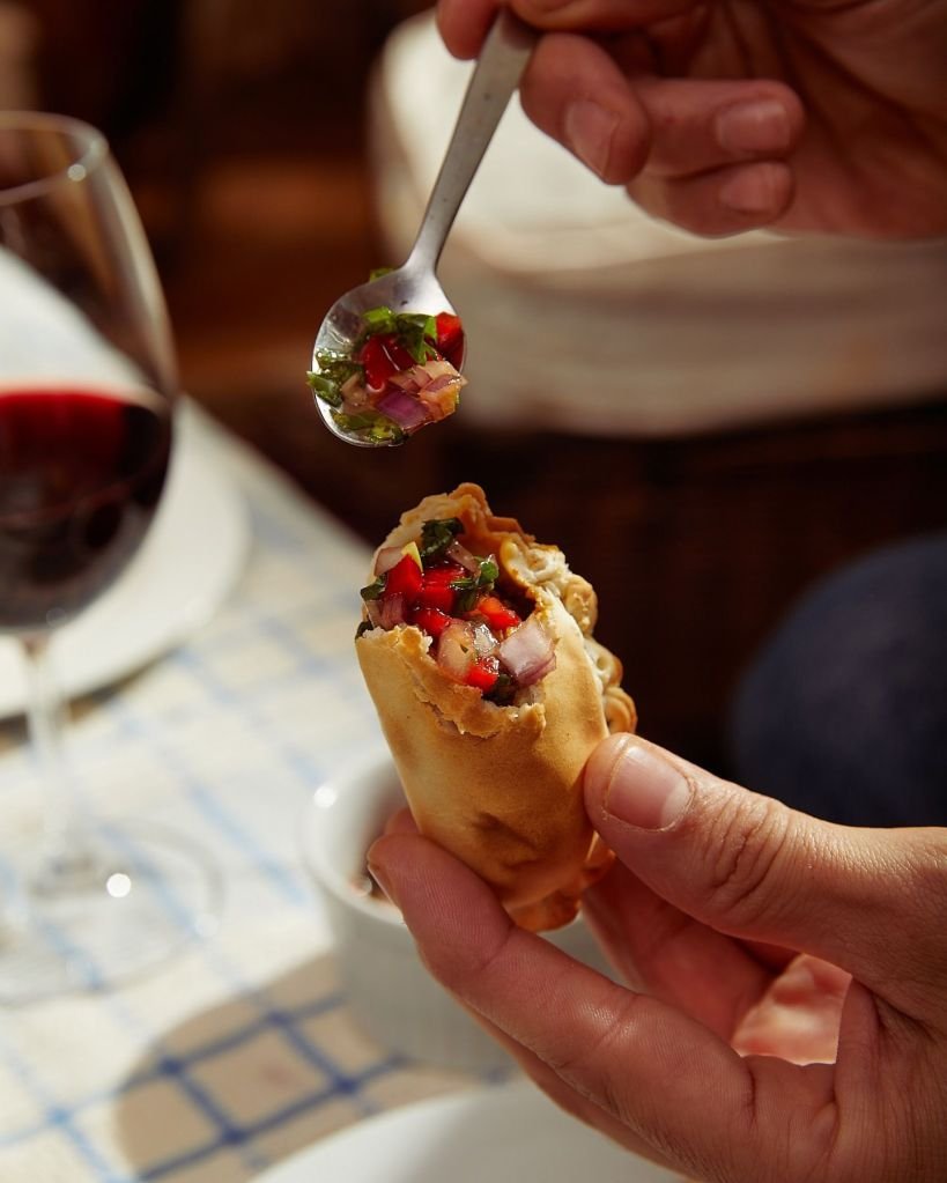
Operator: How much jaw opening does the chopped red onion at (527, 652) require, in millimeters?
Robot: 11 mm.
Operator: the wine glass stem at (56, 778), width
Report lengths in millimeters.
Robot: 7 mm.
Operator: With the gripper opened to 30 mm, will the golden pastry crust at (505, 747) fit between the fingers?
Robot: No.
Operator: From where this photo was taken, how far away is the chopped red onion at (527, 652), in millimeters?
Robot: 433 mm.
Operator: Let me know the depth of the metal spoon at (439, 207). Report lengths in millimeters.
Robot: 484 mm.
